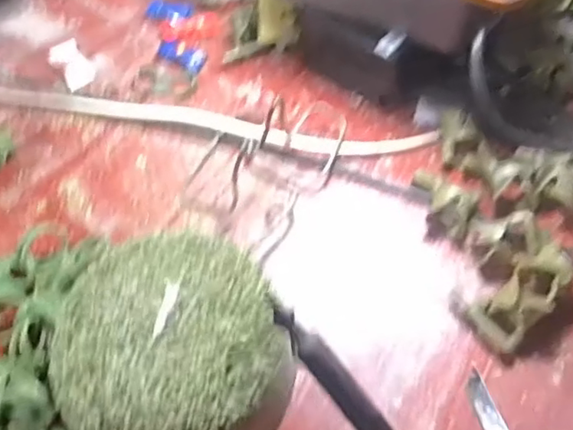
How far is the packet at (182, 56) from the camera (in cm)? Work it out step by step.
Edge pixels: (161, 42), (203, 66)
Actual span ≈ 3.5 cm
Apparent span = sqrt((203 - 161)^2 + (66 - 42)^2) = 48 px
Focal length ≈ 600 px
Distance from the camera = focal length * actual span / apparent span = 600 * 3.5 / 48 = 43.8 cm
